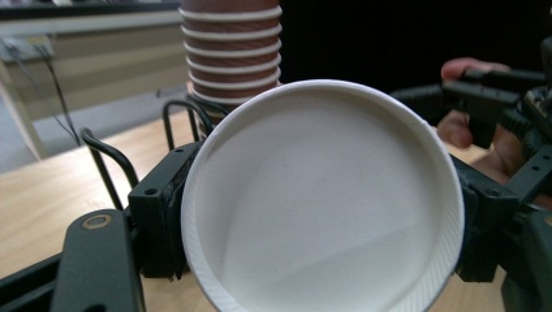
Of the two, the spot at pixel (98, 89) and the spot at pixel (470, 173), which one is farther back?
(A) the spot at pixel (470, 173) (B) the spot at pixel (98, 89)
B
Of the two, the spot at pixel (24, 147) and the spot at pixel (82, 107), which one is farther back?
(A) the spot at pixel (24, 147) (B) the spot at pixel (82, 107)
A
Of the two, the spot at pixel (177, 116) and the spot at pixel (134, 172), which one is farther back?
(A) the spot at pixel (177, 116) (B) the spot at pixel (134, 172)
A
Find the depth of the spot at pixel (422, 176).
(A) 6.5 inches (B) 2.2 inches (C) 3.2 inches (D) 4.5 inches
C
